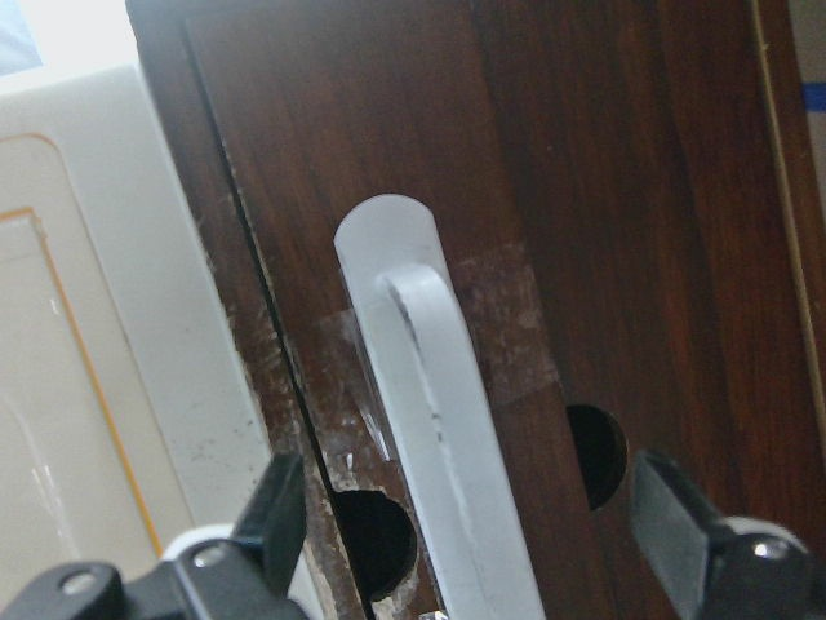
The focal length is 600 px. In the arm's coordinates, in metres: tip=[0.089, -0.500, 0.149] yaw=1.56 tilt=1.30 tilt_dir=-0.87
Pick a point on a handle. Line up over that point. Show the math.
Handle: pixel (408, 313)
Spot straight below the gripper: (467, 454)
Error right in the picture ~ -0.024 m
Error up in the picture ~ 0.034 m
Picture right, in the arm's axes = (cos(yaw), sin(yaw)) = (cos(1.56), sin(1.56)) = (0.011, 1.000)
Picture up, in the arm's axes = (-sin(yaw), cos(yaw)) = (-1.000, 0.011)
Move = error right * picture right + error up * picture up = -0.024 * (0.011, 1.000) + 0.034 * (-1.000, 0.011) = (-0.034, -0.024) m
Target = tip + move = (0.089, -0.500) + (-0.034, -0.024) = (0.055, -0.524) m
Distance to move = sqrt((-0.034)**2 + (-0.024)**2) = 0.042 m
Lined up before moving (within 0.02 m)? 0.042 >= 0.02, so no
